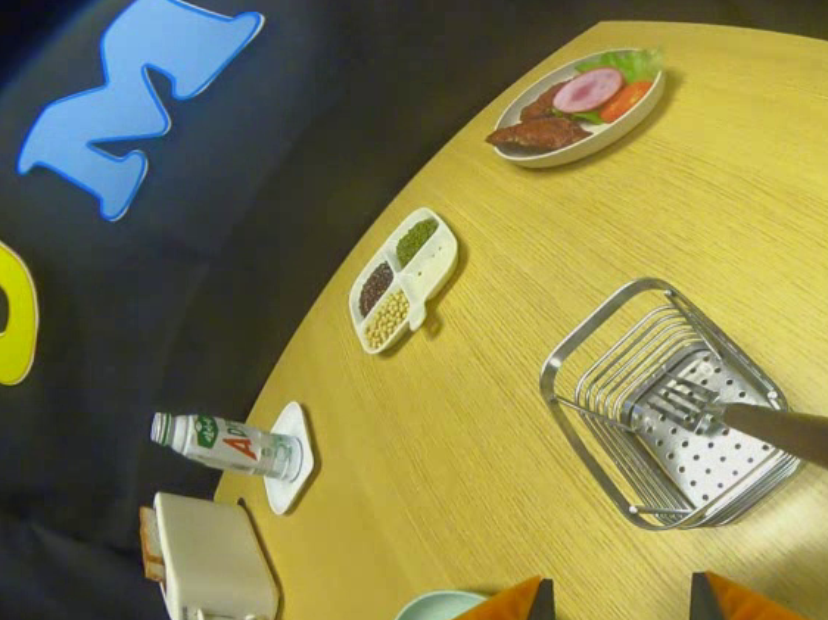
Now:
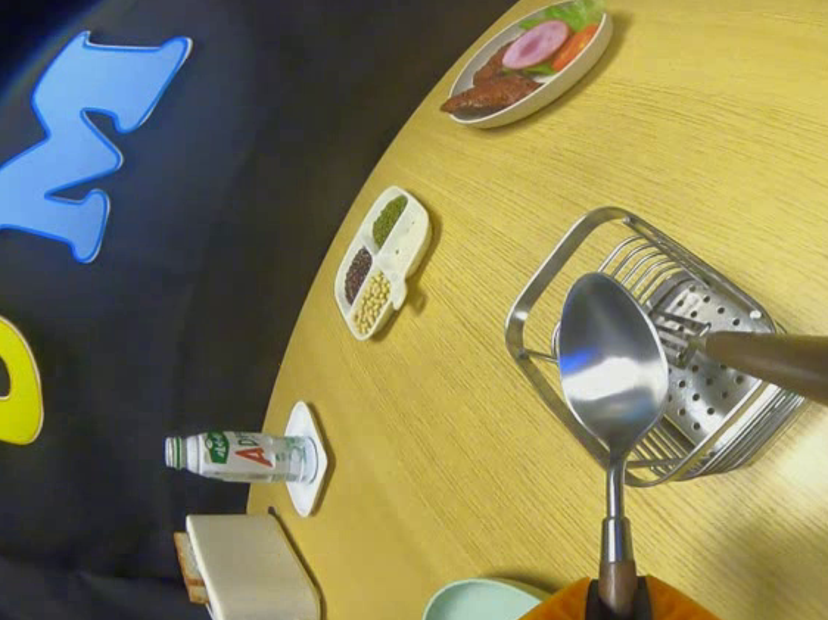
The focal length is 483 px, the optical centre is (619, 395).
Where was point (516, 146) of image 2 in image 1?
[554, 191]
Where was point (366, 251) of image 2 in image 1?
[387, 266]
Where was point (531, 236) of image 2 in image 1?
[557, 282]
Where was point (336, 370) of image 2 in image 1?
[337, 378]
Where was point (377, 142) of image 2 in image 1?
[415, 158]
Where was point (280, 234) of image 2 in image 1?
[303, 233]
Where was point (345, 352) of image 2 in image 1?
[349, 362]
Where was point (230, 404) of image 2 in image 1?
[219, 390]
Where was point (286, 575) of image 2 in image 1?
[247, 567]
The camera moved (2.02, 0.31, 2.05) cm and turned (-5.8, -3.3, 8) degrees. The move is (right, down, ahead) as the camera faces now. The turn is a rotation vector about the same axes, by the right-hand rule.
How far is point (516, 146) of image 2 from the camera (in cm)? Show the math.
In image 1: (554, 191)
Lens distortion: too large to triangulate
Depth by eye ≈ 34.8 cm
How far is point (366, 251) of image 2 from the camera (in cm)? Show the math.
In image 1: (387, 266)
Lens distortion: too large to triangulate
Depth by eye ≈ 44.0 cm
